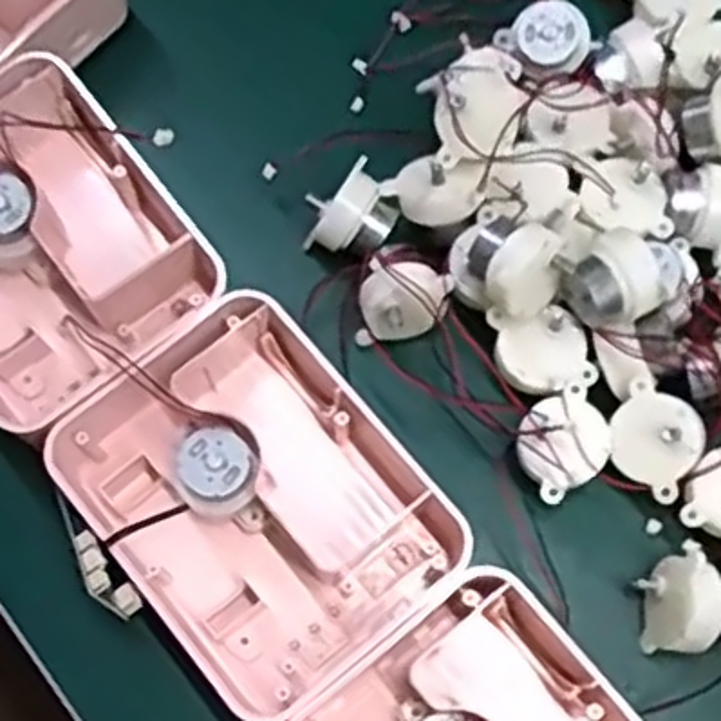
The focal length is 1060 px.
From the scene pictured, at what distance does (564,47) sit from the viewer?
1.401ft

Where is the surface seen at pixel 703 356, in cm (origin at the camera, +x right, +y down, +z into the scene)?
(12.5, -0.1, 39.2)

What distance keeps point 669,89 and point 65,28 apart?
0.782 ft

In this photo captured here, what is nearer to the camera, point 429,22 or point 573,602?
point 573,602

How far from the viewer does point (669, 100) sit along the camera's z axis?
1.370 feet

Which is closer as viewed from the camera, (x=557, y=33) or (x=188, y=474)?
(x=188, y=474)

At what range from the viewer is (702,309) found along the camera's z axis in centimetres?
40.5

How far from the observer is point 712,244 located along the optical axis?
411mm

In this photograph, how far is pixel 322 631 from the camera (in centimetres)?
37.6

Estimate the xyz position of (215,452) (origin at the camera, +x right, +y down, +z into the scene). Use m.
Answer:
(-0.050, 0.032, 0.362)

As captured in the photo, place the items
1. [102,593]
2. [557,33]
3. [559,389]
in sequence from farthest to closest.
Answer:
[557,33] > [559,389] > [102,593]

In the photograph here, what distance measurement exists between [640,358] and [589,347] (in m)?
0.02

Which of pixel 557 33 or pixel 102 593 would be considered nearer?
pixel 102 593

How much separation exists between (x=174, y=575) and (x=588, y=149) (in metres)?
0.23

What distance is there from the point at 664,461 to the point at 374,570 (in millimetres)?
109

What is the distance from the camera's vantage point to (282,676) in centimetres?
37.2

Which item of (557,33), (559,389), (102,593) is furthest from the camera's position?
(557,33)

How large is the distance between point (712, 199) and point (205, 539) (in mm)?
227

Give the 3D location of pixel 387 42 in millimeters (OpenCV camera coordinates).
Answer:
(11, -133, 454)

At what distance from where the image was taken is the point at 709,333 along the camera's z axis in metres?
0.40

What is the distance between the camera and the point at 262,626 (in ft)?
1.24

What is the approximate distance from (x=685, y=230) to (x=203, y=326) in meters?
0.18

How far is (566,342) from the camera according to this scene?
1.280ft
